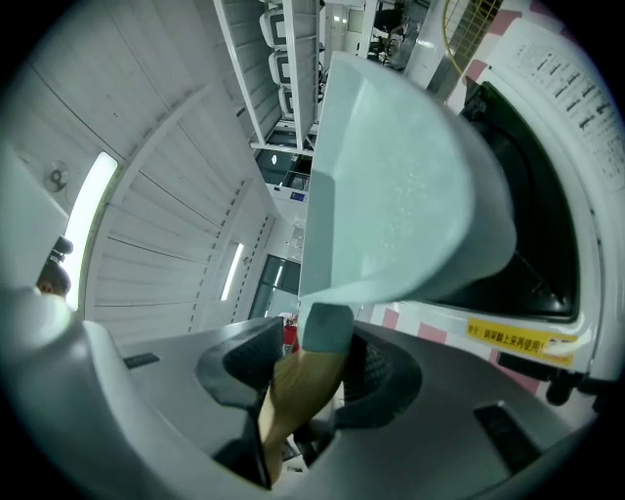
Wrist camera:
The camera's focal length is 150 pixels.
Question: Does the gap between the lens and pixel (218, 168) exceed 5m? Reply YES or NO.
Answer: NO

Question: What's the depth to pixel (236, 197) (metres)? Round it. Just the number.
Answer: 2.7

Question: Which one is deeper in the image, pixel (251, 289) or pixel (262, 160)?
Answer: pixel (262, 160)

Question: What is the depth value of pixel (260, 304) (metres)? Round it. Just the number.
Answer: 4.6

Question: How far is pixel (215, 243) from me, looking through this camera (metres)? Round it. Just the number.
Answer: 2.5

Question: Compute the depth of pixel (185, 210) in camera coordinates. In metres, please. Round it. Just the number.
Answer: 1.6

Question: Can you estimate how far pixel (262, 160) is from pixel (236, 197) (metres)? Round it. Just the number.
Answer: 3.4

